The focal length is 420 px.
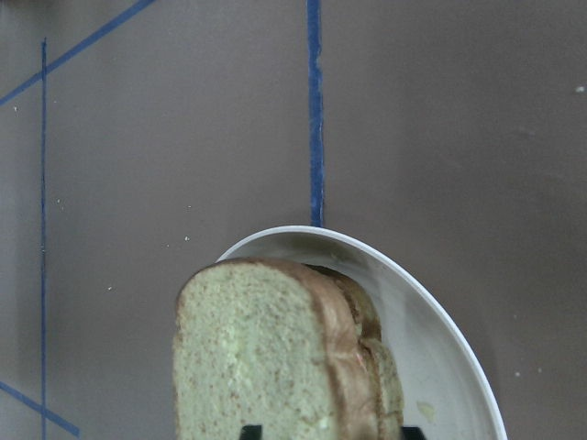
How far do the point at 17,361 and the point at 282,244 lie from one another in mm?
503

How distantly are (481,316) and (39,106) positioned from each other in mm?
538

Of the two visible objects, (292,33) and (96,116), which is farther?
(96,116)

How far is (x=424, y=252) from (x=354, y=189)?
0.051m

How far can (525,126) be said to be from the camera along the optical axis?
0.177 meters

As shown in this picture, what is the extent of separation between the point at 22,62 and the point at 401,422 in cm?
61.7

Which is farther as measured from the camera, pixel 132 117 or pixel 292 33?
pixel 132 117

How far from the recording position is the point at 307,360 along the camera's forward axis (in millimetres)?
166

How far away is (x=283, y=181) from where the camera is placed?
0.261 m

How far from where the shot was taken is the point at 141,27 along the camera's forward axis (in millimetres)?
367

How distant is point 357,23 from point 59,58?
39.7cm

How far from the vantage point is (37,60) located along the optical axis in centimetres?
52.0

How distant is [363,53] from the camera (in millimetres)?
226

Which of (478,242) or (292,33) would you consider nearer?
(478,242)

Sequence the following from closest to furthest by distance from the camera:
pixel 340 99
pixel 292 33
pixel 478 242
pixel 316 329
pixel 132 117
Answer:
1. pixel 316 329
2. pixel 478 242
3. pixel 340 99
4. pixel 292 33
5. pixel 132 117

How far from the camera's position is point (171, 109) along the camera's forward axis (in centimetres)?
33.7

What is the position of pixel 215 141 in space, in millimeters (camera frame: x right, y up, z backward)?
(-57, 55, -303)

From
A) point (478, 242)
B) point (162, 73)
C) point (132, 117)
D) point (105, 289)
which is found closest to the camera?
point (478, 242)

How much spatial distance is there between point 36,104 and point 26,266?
202 millimetres

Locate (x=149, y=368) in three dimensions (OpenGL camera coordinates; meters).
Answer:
(-0.121, -0.125, -0.353)

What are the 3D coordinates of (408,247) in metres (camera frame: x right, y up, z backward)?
(0.056, -0.014, -0.208)

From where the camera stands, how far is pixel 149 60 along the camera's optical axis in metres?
0.359

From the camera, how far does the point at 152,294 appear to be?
13.84 inches
